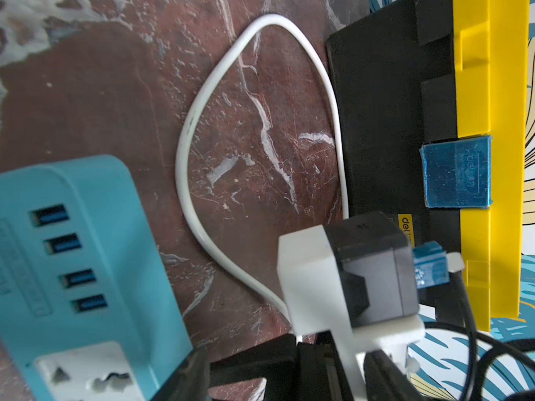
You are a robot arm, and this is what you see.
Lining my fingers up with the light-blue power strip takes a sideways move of 75 mm to the left.
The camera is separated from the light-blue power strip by 81 mm.
